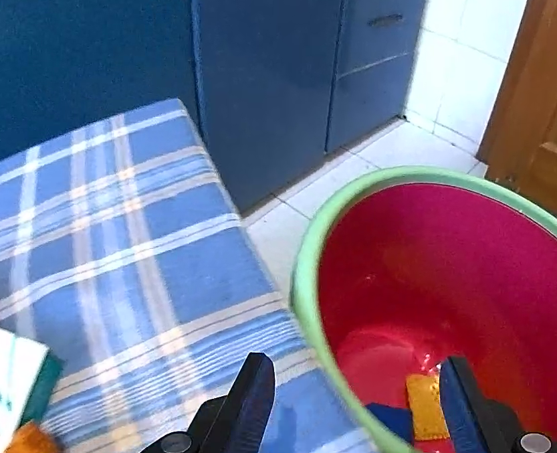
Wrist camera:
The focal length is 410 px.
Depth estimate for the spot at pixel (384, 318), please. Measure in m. About 0.444 m.
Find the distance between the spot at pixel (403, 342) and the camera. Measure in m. About 0.457 m.
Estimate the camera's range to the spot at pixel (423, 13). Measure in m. About 1.052 m.
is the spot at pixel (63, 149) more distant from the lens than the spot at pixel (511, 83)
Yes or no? No.
